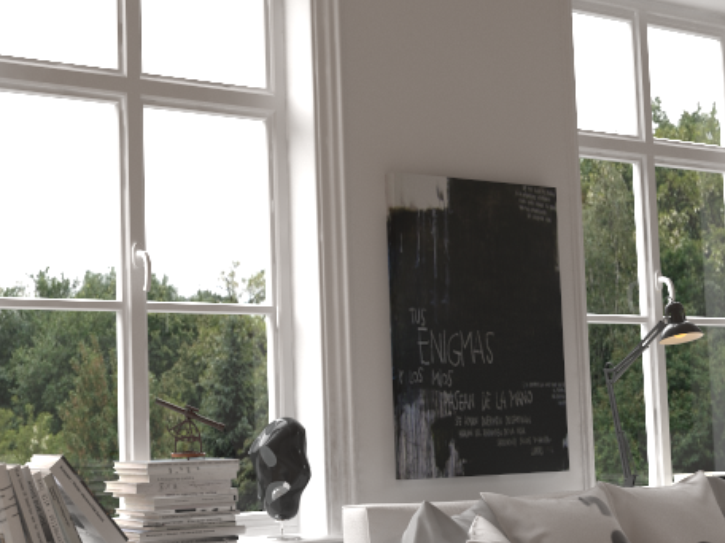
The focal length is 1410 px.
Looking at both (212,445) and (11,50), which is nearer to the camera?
(11,50)

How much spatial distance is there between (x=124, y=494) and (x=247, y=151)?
112 cm

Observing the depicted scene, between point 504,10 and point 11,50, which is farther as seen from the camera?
point 504,10

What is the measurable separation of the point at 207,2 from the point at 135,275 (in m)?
0.88

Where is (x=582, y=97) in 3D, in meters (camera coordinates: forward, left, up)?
(5.16, -0.77, 0.62)

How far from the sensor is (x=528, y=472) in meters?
4.46

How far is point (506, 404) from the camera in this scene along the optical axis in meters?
4.42

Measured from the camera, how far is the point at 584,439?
4678 mm

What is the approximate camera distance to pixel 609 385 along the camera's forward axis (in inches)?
195

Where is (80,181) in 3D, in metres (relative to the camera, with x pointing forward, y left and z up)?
(3.84, 0.78, 0.25)

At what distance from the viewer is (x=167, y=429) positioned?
3764 mm

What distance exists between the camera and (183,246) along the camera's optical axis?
159 inches

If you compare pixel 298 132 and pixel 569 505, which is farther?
pixel 298 132

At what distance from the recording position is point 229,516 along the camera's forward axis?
3774 millimetres

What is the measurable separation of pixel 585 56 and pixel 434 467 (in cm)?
176

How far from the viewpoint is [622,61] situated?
17.4 feet

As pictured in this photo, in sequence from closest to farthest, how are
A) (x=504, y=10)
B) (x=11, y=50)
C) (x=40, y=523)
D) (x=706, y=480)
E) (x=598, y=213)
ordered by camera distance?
(x=40, y=523) → (x=11, y=50) → (x=706, y=480) → (x=504, y=10) → (x=598, y=213)

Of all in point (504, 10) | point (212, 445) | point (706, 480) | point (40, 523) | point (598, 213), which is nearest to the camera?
point (40, 523)

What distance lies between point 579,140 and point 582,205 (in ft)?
0.75

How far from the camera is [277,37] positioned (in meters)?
4.28

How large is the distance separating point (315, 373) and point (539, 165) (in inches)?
43.9

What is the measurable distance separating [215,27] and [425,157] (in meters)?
0.76

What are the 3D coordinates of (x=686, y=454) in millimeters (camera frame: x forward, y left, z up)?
(5313, -1166, -669)
